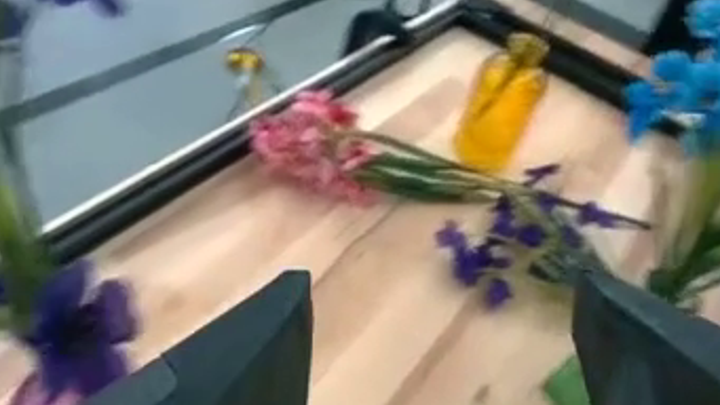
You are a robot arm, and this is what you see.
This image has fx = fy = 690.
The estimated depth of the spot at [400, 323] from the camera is 50.3 centimeters.
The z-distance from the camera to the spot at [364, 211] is 58.0 centimeters.
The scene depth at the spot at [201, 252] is 51.0 centimeters.
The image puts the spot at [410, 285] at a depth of 53.2 centimeters.
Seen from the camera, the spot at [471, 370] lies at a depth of 48.7 centimeters.
